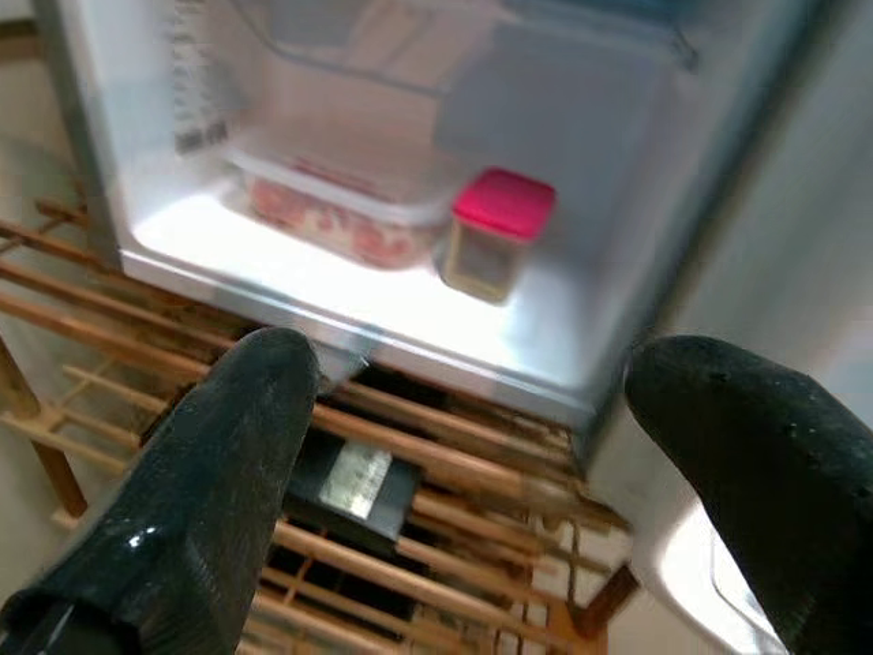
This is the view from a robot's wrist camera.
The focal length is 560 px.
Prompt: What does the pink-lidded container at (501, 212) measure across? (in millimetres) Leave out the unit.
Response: 57

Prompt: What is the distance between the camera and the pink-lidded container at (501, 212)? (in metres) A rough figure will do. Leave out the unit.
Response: 0.38

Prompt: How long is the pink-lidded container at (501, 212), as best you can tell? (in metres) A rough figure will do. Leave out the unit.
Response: 0.10

